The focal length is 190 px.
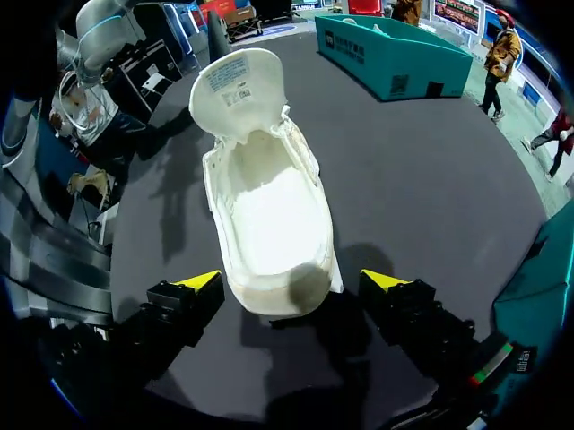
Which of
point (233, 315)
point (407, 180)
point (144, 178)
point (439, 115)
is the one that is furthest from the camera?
point (144, 178)

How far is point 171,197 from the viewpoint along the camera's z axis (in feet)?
0.919

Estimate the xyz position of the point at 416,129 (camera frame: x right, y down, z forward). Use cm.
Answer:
(21.8, -13.2, 25.8)

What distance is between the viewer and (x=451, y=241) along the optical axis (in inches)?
6.77

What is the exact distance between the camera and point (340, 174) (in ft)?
0.797

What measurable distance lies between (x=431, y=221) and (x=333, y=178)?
14.3 centimetres

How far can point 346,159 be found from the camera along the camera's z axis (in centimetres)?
25.1

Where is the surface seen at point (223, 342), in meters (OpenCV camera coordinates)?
(-0.078, 0.160, 0.169)

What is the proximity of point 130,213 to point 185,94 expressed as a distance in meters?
0.447

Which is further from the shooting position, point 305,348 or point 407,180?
point 407,180

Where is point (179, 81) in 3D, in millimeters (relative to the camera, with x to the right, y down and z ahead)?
(-502, -565, 613)

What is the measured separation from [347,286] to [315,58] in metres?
0.592

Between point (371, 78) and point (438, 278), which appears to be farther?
point (371, 78)

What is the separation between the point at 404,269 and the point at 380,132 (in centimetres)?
21.0

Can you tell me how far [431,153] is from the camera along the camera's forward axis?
0.232m

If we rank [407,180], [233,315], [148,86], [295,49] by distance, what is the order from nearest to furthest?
[233,315] → [407,180] → [295,49] → [148,86]

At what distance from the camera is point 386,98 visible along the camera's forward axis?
293 mm

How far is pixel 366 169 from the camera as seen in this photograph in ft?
0.784

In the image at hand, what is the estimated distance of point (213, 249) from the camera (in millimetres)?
225

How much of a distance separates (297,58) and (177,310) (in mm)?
647

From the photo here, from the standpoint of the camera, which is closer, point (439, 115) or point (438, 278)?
point (438, 278)

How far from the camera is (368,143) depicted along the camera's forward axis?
25.9 cm

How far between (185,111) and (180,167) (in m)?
0.238
